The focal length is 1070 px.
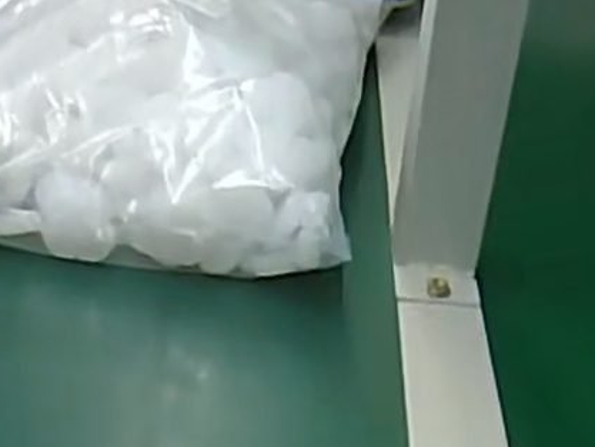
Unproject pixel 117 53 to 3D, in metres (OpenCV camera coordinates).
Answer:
(-0.095, -0.090, 0.560)

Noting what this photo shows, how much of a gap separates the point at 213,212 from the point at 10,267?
0.357 ft

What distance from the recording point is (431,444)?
61.2 centimetres

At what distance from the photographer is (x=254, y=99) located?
0.532 meters

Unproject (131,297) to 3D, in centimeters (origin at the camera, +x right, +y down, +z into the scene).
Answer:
(-8.2, 3.7, 52.8)

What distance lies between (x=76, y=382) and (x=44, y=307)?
0.147 feet

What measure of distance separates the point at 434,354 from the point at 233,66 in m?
0.183

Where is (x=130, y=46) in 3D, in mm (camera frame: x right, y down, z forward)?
(-88, -93, 559)

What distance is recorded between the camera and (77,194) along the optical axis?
530 mm

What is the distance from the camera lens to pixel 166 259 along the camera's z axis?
21.12 inches

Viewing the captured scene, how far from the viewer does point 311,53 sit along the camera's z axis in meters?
0.627

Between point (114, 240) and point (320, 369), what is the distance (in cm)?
12.3

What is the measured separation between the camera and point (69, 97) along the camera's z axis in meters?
0.539

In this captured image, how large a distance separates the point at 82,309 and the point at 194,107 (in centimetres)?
11.6

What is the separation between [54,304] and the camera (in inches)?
20.72

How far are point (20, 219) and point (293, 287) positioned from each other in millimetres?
140

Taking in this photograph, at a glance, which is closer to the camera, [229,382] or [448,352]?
[229,382]

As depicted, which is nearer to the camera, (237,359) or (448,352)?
(237,359)

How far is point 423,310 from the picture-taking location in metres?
0.548

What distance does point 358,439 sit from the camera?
1.652 ft
